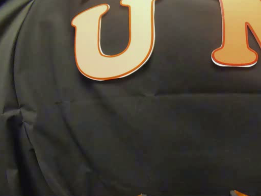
**Determine whether the point at (111,129) or the point at (187,60) is closer to the camera.
A) the point at (187,60)
B) the point at (111,129)**
A

**Could you tell me how far apart the point at (111,129) and the point at (187,60) really are?
A) 13.4in
B) 29.0in**
A

**Looking at this photo, what's the depth of the point at (159,166)?
A) 19.2in
B) 4.1in
C) 8.9in
D) 41.5in**
A

**Tell me if the point at (79,191) is nearer to the camera than 10in.
A) Yes
B) No**
B

